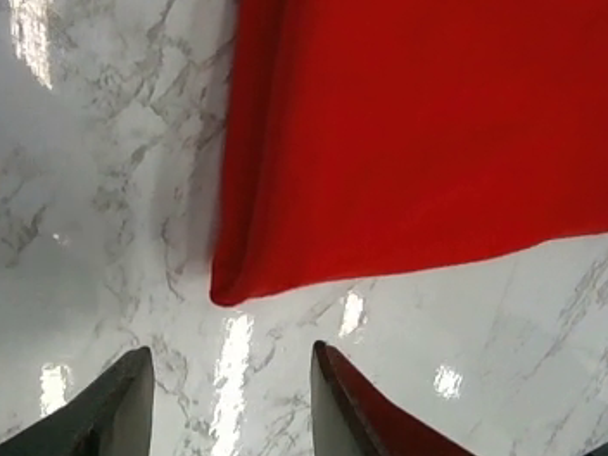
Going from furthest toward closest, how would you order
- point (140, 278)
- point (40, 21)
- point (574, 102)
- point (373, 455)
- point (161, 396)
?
point (574, 102), point (161, 396), point (140, 278), point (40, 21), point (373, 455)

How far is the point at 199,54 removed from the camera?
14.3 centimetres

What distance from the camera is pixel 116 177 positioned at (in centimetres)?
14.3

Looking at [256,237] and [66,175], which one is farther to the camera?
[256,237]

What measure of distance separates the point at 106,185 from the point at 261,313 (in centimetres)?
6.5

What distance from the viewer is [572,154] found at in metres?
0.230

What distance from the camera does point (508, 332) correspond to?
0.937ft

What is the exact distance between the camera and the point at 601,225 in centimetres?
26.3

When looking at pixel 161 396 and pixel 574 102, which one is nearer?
pixel 161 396

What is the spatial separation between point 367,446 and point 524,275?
19.8 cm

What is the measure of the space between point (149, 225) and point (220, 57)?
4.0 centimetres

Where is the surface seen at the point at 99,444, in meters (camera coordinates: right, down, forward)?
(-0.027, 0.029, 0.087)

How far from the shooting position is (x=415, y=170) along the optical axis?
185 mm

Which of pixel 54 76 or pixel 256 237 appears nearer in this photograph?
pixel 54 76

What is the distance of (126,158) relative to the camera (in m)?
0.143

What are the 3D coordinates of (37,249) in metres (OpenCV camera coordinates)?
(-0.056, 0.004, 0.139)

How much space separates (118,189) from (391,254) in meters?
0.083

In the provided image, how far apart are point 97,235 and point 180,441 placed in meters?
0.078

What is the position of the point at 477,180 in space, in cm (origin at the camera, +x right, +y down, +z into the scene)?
(5.0, -1.3, 20.5)

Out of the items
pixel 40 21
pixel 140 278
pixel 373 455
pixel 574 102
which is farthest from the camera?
pixel 574 102

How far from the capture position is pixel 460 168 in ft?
0.645

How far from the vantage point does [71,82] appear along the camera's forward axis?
128 mm

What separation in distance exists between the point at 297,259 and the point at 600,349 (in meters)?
0.246
